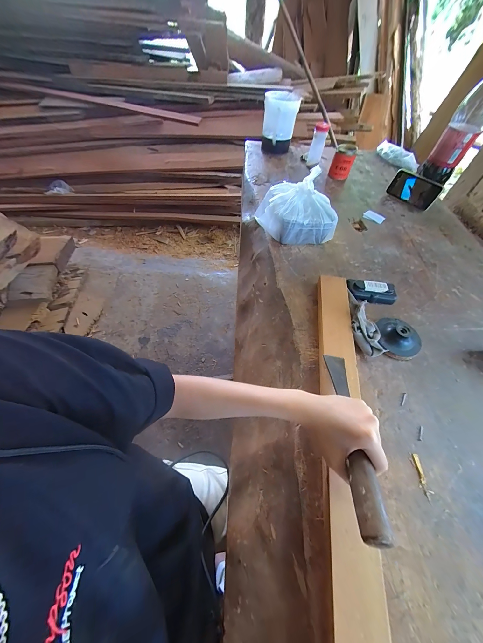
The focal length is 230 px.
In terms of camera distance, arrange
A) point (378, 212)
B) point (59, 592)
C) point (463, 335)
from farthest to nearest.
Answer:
point (378, 212) > point (463, 335) > point (59, 592)

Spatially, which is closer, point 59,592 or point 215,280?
point 59,592

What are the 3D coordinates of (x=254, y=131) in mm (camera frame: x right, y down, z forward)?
(81, -1169, 1427)

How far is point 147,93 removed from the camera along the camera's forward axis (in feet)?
5.720

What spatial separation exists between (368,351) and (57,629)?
472 mm

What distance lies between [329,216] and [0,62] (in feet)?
6.683

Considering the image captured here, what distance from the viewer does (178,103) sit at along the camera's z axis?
1.660 meters

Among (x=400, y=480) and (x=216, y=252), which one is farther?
(x=216, y=252)

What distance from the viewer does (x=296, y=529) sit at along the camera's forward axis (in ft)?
0.984

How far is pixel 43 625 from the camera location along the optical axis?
15.4 centimetres

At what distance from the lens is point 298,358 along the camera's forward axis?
0.430 meters

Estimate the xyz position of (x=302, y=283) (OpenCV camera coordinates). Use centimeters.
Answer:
(13.9, -8.7, 52.9)

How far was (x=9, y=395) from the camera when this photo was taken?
0.170m

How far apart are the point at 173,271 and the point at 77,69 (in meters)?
1.457

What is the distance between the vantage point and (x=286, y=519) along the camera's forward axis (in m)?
0.316

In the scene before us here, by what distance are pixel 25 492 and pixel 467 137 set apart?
39.73 inches

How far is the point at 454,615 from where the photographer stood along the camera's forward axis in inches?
9.99

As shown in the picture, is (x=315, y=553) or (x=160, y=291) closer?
(x=315, y=553)

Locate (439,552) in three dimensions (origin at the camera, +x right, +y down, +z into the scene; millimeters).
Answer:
(241, 282, 283)

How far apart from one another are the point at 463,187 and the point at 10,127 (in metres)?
2.464

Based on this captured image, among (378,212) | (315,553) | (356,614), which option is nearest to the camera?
(356,614)

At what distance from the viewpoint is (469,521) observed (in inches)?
11.75

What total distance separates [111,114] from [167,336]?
1779 mm
